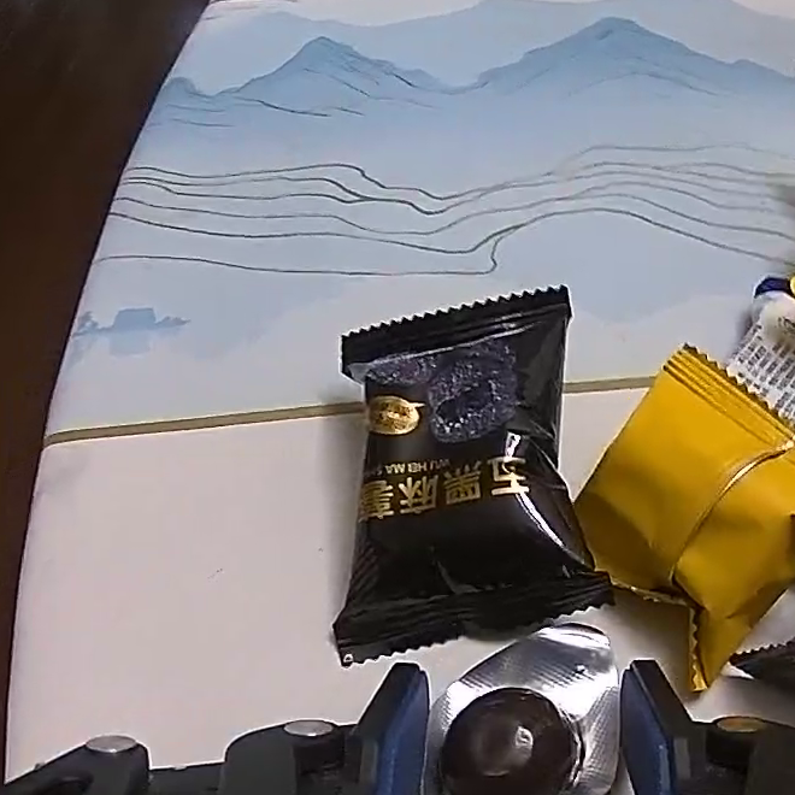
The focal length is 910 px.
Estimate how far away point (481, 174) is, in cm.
29.2
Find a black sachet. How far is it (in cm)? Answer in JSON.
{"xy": [470, 540], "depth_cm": 17.8}
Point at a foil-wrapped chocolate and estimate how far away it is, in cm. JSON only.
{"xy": [523, 735], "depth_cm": 14.7}
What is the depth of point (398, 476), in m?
0.184
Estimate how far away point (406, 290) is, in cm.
25.3
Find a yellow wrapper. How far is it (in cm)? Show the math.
Pixel: (711, 501)
Edge pixels: (625, 587), (786, 423)
Apparent size = sqrt((786 - 625)^2 + (587 - 423)^2) = 230 px
Real size ≈ 4.8 cm
Distance = focal length * real size / apparent size = 910 * 4.8 / 230 = 19.0 cm
